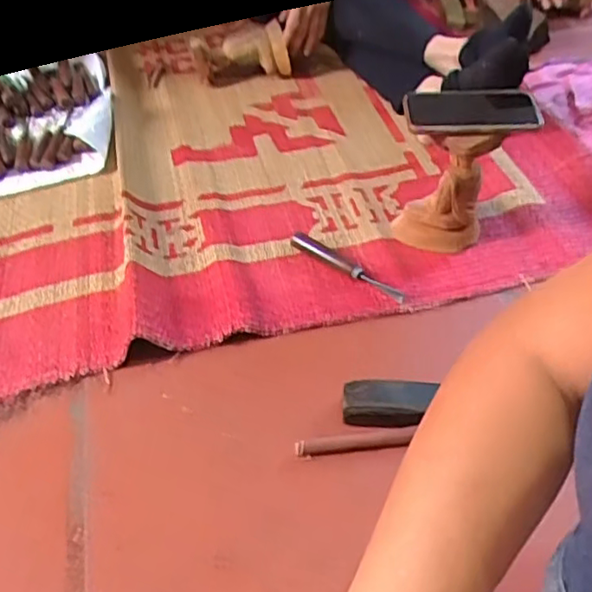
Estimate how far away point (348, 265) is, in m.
0.78
